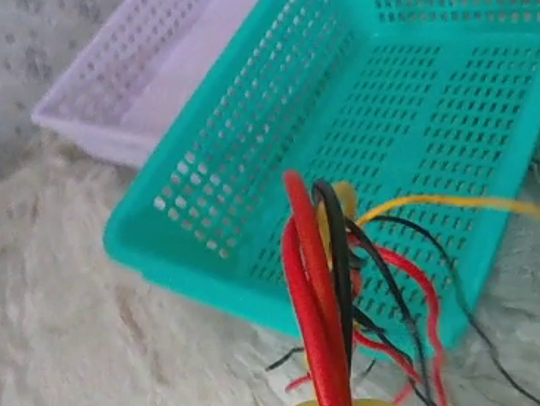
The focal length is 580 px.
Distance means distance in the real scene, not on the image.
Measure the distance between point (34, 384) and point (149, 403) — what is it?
0.132 m

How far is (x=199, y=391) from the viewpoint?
422 mm

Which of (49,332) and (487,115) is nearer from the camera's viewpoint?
(487,115)

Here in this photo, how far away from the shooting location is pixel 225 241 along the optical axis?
0.459 m

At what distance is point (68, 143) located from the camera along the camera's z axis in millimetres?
715

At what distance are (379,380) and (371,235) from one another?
0.352 feet

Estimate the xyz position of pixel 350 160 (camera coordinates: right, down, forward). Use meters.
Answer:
(0.067, -0.035, 0.474)

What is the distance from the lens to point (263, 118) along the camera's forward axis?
0.480 m

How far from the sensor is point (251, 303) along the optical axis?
30.8cm

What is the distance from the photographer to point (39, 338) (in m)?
0.541

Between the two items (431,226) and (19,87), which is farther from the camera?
(19,87)

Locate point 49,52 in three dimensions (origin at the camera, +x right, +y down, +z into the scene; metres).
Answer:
(-0.299, -0.206, 0.832)

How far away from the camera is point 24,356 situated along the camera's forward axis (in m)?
0.537

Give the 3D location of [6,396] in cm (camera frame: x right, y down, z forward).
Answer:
(-22.4, 16.6, 51.7)

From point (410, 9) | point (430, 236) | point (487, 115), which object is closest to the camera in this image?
point (430, 236)

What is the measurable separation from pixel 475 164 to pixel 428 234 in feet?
0.232

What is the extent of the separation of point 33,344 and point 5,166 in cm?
35.5

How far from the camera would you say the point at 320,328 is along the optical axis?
8.0cm

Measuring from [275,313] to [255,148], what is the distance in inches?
8.14

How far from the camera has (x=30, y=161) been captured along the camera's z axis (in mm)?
736

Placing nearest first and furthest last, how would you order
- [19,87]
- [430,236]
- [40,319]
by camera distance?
[430,236] < [40,319] < [19,87]

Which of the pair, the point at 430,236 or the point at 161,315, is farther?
the point at 161,315

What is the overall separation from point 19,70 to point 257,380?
596mm
